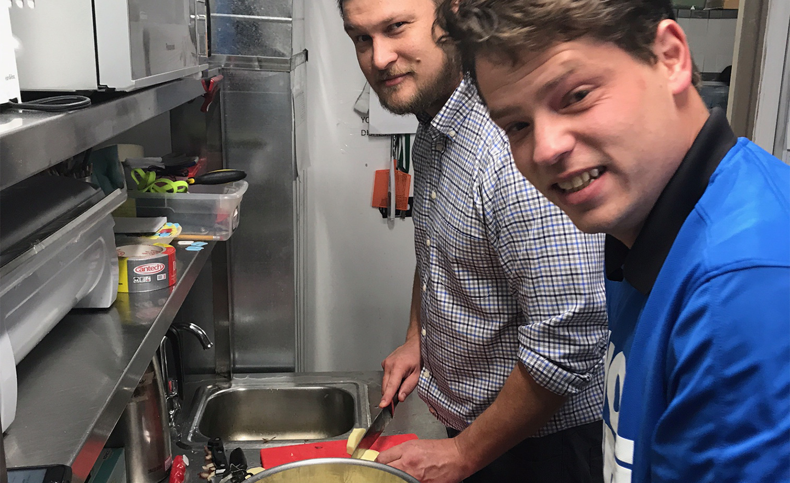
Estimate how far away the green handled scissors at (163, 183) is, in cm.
159.2
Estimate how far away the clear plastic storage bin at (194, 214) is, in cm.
156.6
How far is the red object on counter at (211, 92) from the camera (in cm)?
174.6
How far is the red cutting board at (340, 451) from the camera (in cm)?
160.1
